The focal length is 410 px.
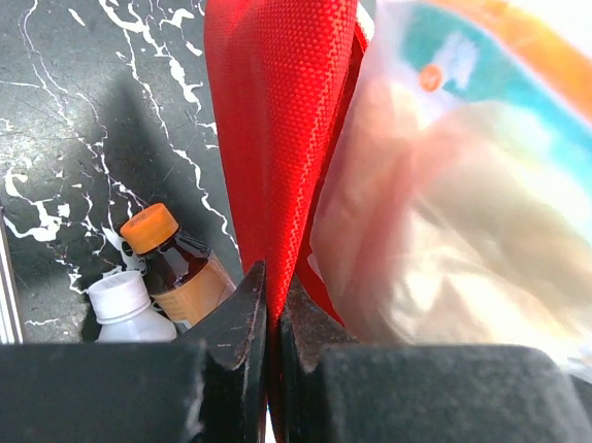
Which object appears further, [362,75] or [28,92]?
[28,92]

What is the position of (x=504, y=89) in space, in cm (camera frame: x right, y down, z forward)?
(3.9, -2.5, 7.7)

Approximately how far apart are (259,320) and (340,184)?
0.04 meters

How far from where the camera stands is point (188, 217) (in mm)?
263

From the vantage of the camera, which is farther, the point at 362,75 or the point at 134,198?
the point at 134,198

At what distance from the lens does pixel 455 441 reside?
1.16 inches

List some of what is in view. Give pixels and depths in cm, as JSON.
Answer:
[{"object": "orange cap", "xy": [150, 229], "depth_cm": 21.5}, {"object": "white cap", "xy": [127, 308], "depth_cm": 20.9}, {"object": "small red cloth pouch", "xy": [282, 108], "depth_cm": 9.0}]

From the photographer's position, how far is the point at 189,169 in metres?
0.26

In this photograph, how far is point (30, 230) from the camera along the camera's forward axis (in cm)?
21.0

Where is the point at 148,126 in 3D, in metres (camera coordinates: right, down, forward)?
(-0.091, -0.059, 0.244)

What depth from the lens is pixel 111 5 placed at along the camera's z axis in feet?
0.75

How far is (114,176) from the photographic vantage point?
23.4cm

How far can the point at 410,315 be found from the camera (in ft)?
0.30

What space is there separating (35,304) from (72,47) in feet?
0.47

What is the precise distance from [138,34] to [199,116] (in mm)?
59

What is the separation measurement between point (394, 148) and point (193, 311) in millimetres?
169

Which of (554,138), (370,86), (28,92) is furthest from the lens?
(28,92)

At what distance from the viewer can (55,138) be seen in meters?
0.21
